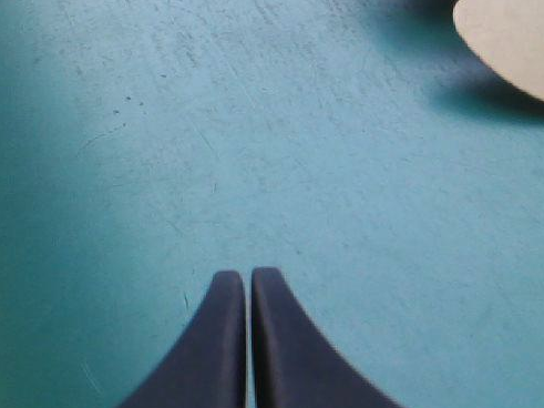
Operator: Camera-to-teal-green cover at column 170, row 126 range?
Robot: Looks like 0.341 m.
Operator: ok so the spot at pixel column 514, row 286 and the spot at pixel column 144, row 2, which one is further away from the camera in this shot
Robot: That's the spot at pixel column 144, row 2.
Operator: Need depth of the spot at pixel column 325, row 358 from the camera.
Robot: About 0.083 m.
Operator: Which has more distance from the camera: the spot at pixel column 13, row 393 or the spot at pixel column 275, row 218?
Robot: The spot at pixel column 275, row 218 is deeper.
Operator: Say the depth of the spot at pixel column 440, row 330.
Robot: Approximately 0.273 m.
